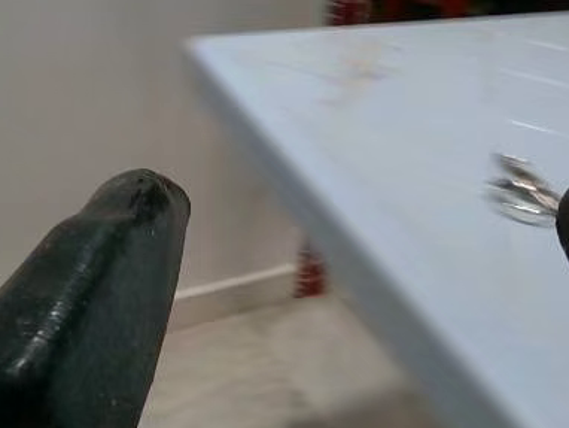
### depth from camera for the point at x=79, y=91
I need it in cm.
That's 87.4 cm.

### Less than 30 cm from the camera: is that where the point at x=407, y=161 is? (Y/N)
N

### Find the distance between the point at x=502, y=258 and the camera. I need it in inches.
Close to 11.9 in.

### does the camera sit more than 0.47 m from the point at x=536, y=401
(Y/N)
N

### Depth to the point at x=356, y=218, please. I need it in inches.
12.7 in, roughly.

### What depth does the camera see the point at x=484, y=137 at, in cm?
40.7 cm, roughly.

